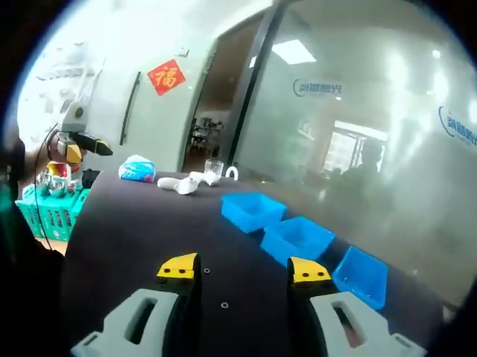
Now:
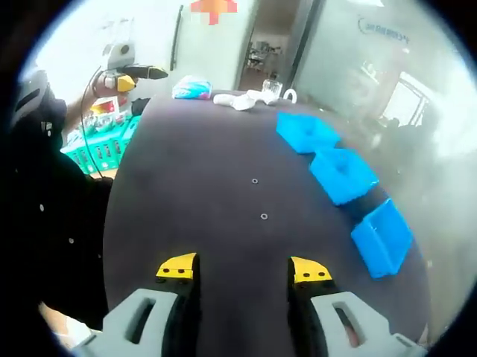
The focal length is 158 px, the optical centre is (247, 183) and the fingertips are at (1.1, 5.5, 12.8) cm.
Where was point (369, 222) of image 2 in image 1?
[337, 277]
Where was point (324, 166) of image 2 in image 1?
[275, 241]
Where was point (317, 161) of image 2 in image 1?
[268, 238]
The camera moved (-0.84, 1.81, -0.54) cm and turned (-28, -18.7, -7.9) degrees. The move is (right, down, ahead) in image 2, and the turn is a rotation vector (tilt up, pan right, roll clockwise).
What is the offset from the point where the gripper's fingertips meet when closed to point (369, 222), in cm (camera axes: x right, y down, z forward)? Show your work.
Match in image 1: (337, 277)
Lens distortion: too large to triangulate
Depth by eye ≈ 20.0 cm
Right of the camera ≈ 20.4 cm
Down from the camera ≈ 6.5 cm
Offset = (right, down, depth) - fingertips = (20.4, 6.5, 20.0) - (1.1, 5.5, 12.8) = (19.3, 1.0, 7.2) cm
Would the fingertips close on that exact spot? no
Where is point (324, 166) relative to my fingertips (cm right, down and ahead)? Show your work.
Match in image 1: (275, 241)
Lens distortion: small
Without the rotation = (275, 241) rotated by (28, 18.7, 7.9) degrees = (327, 170)
Disparity in y = 170 - 166 = 4 px, too small to triangulate
Depth by eye ≈ 29.2 cm
Right of the camera ≈ 15.7 cm
Down from the camera ≈ -3.5 cm
Offset = (right, down, depth) - fingertips = (15.7, -3.5, 29.2) - (1.1, 5.5, 12.8) = (14.6, -9.0, 16.4) cm
Would the fingertips close on that exact spot? no
